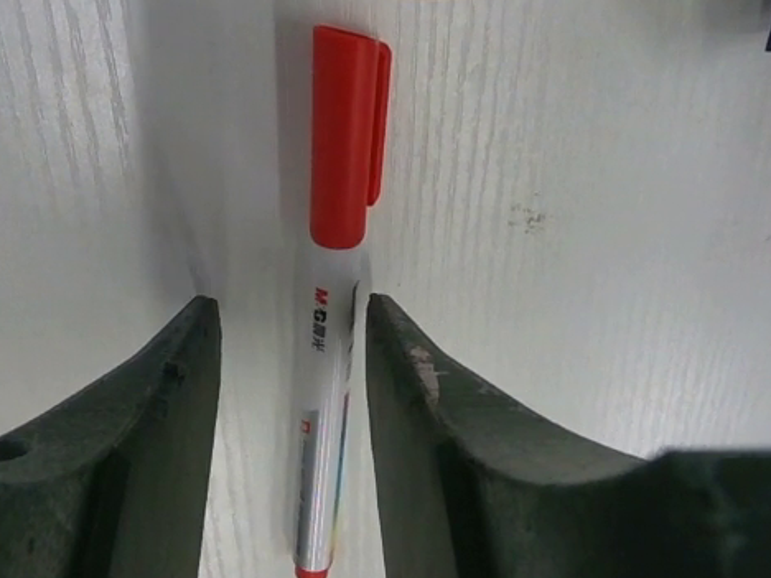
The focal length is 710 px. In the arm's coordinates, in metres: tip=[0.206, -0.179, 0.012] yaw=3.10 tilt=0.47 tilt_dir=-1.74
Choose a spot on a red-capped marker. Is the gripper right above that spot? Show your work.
Red-capped marker: pixel (335, 302)
Where the gripper would land: (289, 300)
Offset right in the picture ≈ 0.010 m
Offset up in the picture ≈ -0.001 m
Picture right, in the arm's axes = (cos(yaw), sin(yaw)) = (cos(3.10), sin(3.10)) = (-0.999, 0.042)
Picture up, in the arm's axes = (-sin(yaw), cos(yaw)) = (-0.042, -0.999)
Move = offset right · picture right + offset up · picture up = 0.010 · (-0.999, 0.042) + (-0.001) · (-0.042, -0.999) = (-0.010, 0.001) m
Target = tip + move = (0.206, -0.179) + (-0.010, 0.001) = (0.196, -0.178) m
Distance to move = √((-0.010)² + 0.001²) = 0.010 m
Lined up (within 0.02 m)? 0.010 < 0.02, so yes
